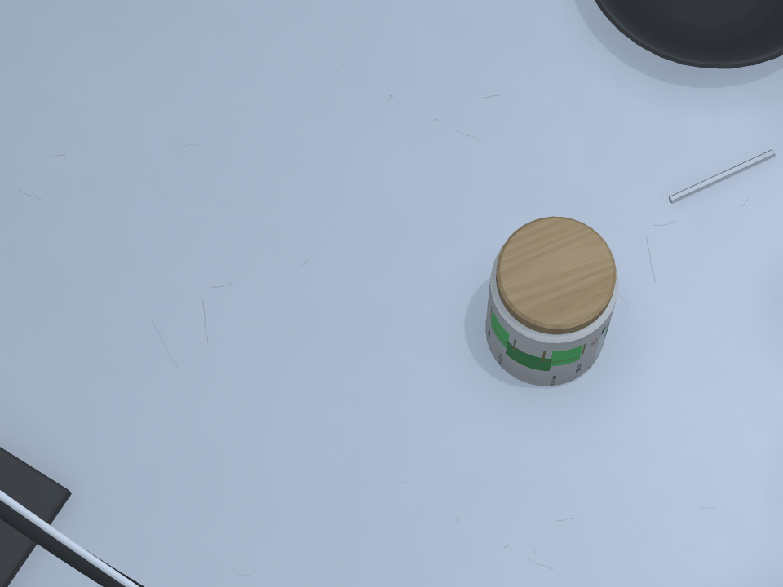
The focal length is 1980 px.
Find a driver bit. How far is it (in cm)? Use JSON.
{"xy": [722, 176], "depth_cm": 134.3}
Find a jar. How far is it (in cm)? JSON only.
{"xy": [550, 301], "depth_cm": 119.5}
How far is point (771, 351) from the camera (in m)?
1.308
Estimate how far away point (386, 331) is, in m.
1.315
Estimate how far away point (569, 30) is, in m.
1.386
